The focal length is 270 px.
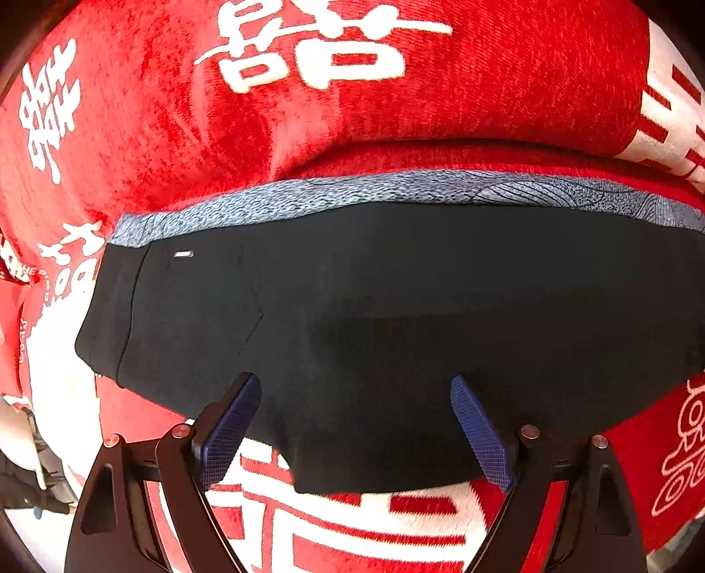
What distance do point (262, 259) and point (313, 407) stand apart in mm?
106

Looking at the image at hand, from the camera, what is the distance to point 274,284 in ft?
0.566

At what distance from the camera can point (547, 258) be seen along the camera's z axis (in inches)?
5.35

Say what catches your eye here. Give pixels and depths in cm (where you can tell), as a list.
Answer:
- blue-grey patterned strip [396, 189]: 17.2 cm
- black pants [375, 308]: 15.0 cm
- red plush blanket [506, 88]

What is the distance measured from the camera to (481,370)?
0.121 m

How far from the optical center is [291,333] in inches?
6.20

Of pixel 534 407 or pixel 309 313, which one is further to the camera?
pixel 309 313

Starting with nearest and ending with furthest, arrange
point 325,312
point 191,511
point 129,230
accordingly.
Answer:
point 191,511 → point 325,312 → point 129,230

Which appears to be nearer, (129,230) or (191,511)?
(191,511)

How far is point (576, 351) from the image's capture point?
0.108 metres

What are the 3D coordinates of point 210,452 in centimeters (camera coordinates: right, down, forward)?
(-4.2, 4.4, 6.5)

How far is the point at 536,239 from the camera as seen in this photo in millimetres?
141

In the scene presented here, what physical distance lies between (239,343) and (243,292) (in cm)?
3.5

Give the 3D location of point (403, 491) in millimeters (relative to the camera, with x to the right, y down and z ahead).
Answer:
(24, 90, 108)

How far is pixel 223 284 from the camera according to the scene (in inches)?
7.16

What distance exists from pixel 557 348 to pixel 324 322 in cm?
13.1

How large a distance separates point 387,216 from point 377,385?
0.104 m

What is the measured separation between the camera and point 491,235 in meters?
0.150
